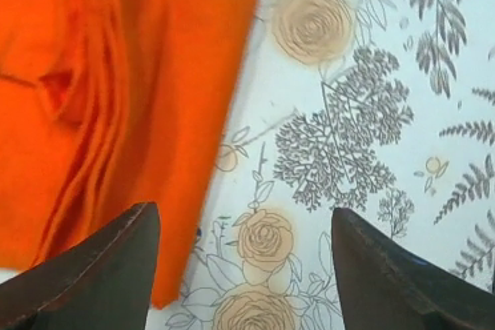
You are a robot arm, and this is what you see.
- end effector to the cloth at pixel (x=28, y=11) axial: 0.113 meters
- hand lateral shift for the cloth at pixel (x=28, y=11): 0.096 meters left
